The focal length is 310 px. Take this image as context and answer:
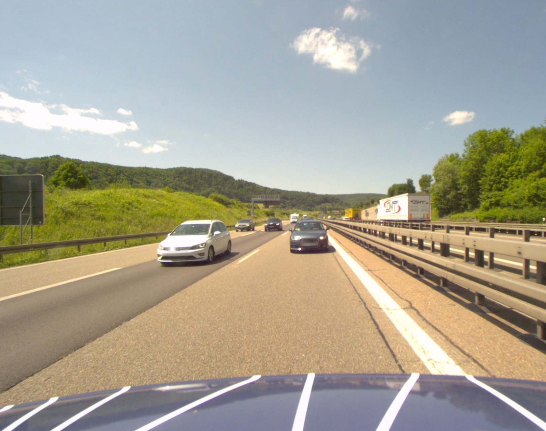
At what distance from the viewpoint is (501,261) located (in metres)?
3.51

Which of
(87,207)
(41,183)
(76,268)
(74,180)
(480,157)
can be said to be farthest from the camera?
(74,180)

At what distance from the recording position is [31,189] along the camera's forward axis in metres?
16.4

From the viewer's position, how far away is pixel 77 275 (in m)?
11.0

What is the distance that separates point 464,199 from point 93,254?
47.3 m

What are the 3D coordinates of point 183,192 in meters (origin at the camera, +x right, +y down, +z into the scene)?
(-16.97, -4.42, 63.91)

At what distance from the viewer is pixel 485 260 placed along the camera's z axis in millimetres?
3879

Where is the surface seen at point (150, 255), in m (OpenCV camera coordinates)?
(-5.97, 2.02, 16.36)

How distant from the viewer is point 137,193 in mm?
40585

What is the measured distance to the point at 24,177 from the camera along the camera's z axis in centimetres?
1633

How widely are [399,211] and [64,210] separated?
32.4 m

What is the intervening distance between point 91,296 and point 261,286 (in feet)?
12.6

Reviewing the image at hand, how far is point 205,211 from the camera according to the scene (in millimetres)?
53195

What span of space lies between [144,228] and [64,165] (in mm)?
25237

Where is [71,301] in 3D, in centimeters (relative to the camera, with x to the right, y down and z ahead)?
(-424, 186, 721)

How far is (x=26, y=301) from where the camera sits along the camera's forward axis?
25.2 feet

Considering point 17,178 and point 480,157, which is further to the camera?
point 480,157

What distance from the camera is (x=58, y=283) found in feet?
31.6

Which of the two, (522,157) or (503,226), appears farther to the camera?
(522,157)

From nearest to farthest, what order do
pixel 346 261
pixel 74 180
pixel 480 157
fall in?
pixel 346 261 < pixel 480 157 < pixel 74 180

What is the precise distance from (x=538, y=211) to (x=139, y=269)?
34.8 m

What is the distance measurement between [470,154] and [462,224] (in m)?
11.2

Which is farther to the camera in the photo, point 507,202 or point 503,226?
point 507,202
